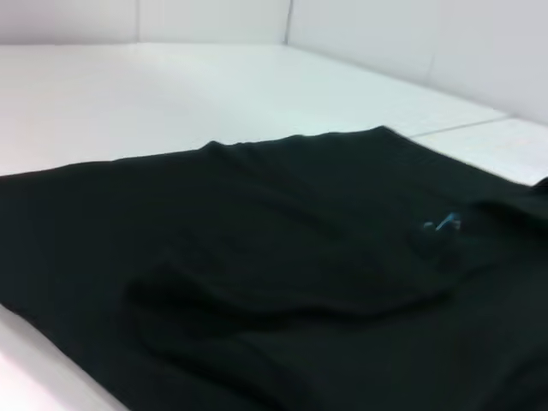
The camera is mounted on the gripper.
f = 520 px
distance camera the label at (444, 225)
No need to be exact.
Roughly 433 millimetres
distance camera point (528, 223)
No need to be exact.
Roughly 456 millimetres
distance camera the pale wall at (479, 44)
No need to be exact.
Roughly 919 millimetres
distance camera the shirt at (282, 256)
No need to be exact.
Roughly 361 millimetres
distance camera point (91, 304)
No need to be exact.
Roughly 288 millimetres
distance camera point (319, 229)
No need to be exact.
Roughly 401 millimetres
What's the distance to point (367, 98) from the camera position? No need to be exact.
Roughly 860 millimetres
